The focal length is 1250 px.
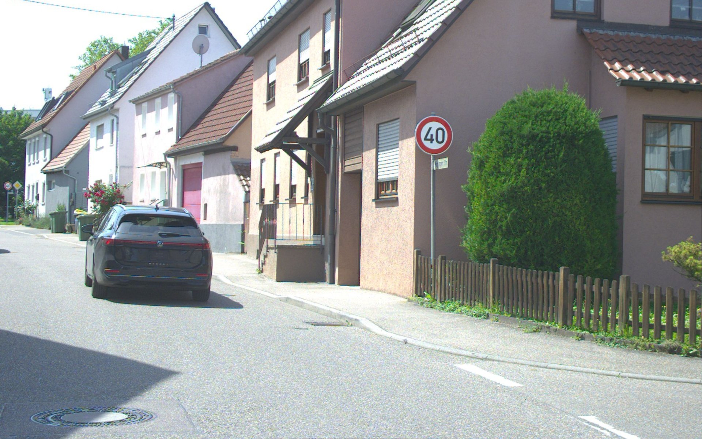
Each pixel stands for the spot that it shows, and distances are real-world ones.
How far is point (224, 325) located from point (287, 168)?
16709mm

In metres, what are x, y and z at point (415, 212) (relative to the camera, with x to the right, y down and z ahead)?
(1.07, -0.04, 20.02)

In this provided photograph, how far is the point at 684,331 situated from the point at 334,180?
13.4 m

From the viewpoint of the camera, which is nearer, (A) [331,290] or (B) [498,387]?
(B) [498,387]

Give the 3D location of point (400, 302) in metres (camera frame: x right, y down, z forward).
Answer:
(0.80, 1.35, 19.44)

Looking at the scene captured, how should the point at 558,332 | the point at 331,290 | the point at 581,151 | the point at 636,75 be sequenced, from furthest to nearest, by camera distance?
the point at 331,290, the point at 636,75, the point at 581,151, the point at 558,332

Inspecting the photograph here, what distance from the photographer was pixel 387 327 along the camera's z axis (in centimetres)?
1597

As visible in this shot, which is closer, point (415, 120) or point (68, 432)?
point (68, 432)

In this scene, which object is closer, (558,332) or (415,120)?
(558,332)

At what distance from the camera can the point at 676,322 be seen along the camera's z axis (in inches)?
616

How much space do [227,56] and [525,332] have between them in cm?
4341

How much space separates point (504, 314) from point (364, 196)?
820 centimetres

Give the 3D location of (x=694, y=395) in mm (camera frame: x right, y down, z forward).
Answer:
(3135, 1622, 11363)

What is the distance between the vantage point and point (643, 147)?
19064 millimetres

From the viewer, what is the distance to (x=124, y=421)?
8.69 m

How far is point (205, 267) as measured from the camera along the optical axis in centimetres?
1832

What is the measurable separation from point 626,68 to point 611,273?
134 inches

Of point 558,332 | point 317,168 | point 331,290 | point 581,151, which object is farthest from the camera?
point 317,168

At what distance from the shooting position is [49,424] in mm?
8551

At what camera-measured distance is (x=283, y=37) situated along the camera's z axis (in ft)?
106

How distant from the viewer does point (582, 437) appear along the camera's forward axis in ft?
29.2

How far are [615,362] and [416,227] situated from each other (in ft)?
22.8

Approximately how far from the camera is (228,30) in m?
57.3
